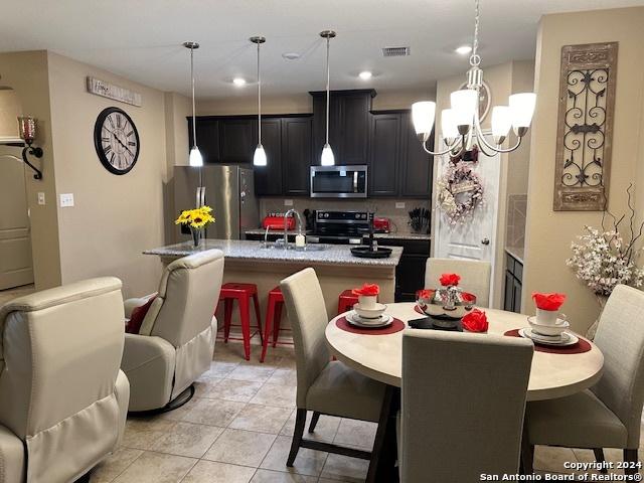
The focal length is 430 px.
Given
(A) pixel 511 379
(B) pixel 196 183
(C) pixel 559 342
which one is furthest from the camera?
(B) pixel 196 183

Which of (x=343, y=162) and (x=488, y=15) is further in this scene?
(x=343, y=162)

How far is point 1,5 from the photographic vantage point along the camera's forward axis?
2902 millimetres

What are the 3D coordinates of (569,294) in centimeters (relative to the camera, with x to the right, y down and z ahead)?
(181, 39, 313)

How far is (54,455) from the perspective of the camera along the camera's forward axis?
5.80 ft

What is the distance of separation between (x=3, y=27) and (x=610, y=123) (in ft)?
14.8

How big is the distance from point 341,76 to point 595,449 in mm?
4054

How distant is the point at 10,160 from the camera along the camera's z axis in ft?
18.9

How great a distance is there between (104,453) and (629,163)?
363 cm

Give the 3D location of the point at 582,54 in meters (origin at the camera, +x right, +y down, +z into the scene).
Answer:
(1.80, -1.29, 2.96)

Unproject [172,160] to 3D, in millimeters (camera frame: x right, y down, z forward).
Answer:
(-1966, -1066, 5637)

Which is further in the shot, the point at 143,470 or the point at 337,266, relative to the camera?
the point at 337,266

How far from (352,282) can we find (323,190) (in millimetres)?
2108

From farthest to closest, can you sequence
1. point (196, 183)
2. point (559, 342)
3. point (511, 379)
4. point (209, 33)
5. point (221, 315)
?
1. point (196, 183)
2. point (221, 315)
3. point (209, 33)
4. point (559, 342)
5. point (511, 379)

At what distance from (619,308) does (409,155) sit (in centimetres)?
357

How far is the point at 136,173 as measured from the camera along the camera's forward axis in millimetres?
5070

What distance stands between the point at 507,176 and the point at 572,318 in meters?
1.56

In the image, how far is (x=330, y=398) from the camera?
1.98 metres

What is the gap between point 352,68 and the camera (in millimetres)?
4391

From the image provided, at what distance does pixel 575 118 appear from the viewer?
3.01m

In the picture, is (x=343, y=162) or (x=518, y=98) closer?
(x=518, y=98)

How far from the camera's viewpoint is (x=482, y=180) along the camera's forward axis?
14.5ft

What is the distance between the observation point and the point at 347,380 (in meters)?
2.07
